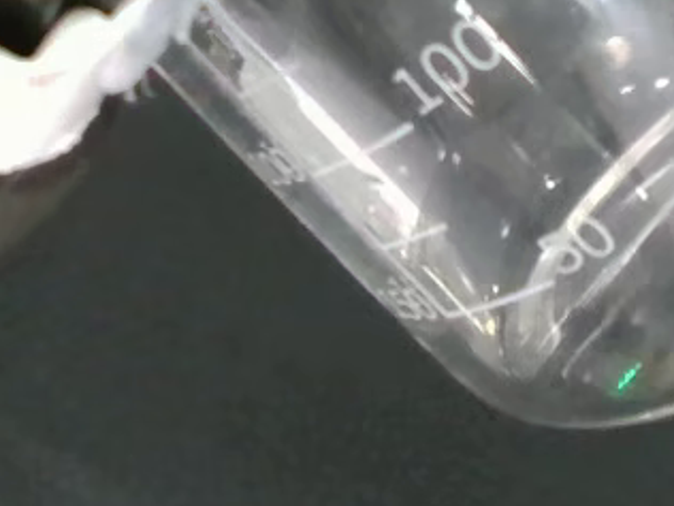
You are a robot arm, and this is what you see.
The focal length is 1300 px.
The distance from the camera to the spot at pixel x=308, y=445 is 0.254 meters.
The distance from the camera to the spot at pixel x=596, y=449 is 0.260 meters.
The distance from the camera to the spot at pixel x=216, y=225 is 0.254 meters.
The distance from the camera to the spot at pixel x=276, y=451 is 0.253 meters.
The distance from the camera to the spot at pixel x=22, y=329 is 0.248 meters.
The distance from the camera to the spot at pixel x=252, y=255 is 0.254 meters.
